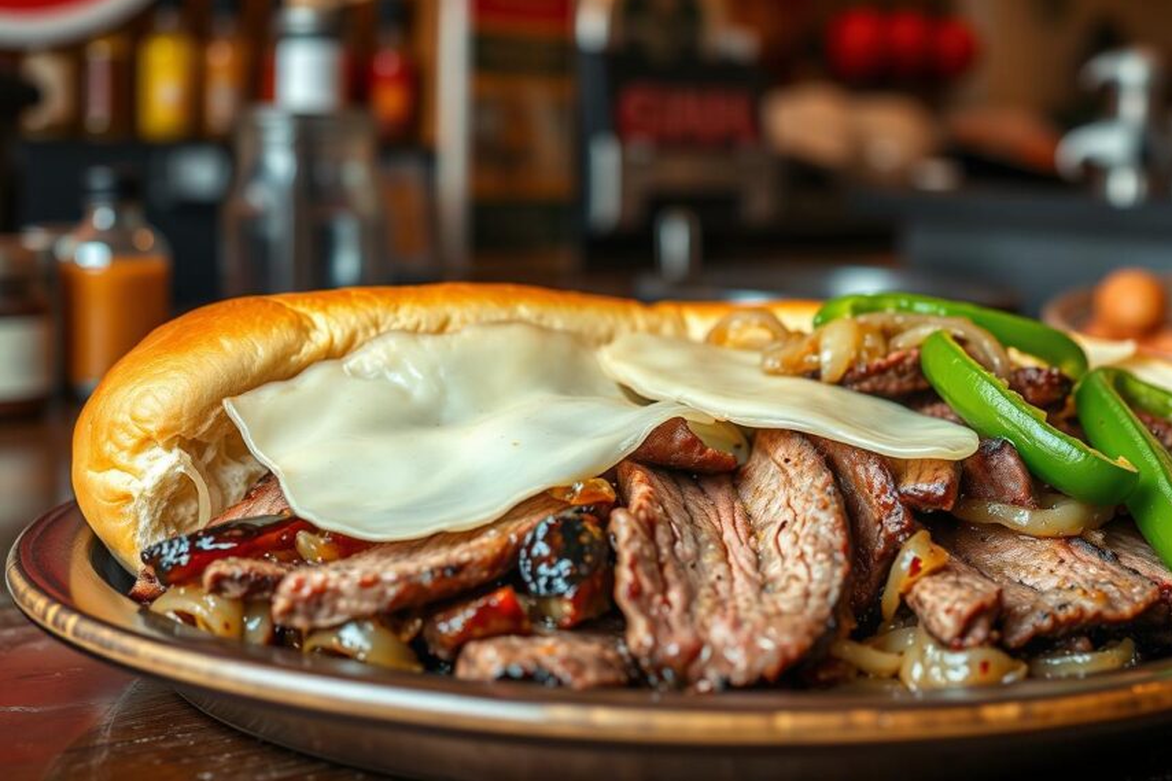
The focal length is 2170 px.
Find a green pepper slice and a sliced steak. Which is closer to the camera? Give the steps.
Green pepper slice: pixel (979, 316), depth ≈ 44.7 cm
Sliced steak: pixel (405, 570), depth ≈ 36.6 cm
Comparison: 36.6 < 44.7
Closer: sliced steak
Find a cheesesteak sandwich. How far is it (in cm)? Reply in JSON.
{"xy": [693, 492], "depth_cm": 41.1}
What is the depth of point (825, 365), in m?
0.438
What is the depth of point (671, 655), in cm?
34.9
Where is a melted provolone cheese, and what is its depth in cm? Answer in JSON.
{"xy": [441, 430], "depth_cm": 41.6}
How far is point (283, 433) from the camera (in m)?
0.415
